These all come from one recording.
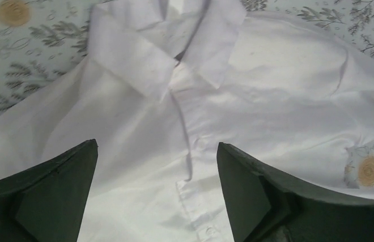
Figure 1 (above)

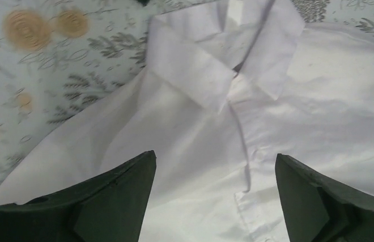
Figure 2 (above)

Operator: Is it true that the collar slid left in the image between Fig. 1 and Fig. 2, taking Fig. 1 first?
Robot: No.
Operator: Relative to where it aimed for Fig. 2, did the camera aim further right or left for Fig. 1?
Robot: Right.
